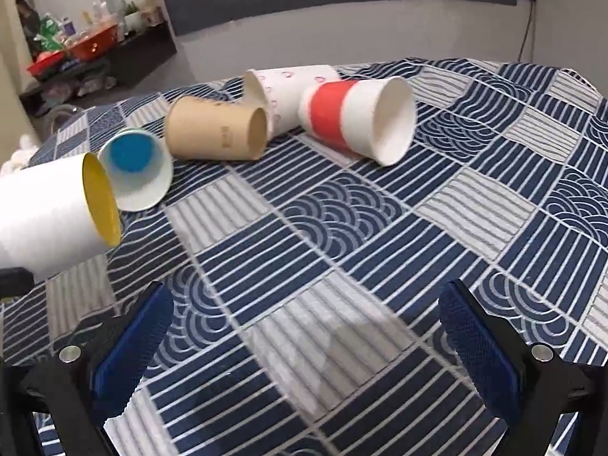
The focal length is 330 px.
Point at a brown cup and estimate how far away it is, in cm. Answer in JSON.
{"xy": [202, 128], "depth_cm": 29.1}
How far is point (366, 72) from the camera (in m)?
0.429
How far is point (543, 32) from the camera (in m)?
0.709
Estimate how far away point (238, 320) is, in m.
0.192
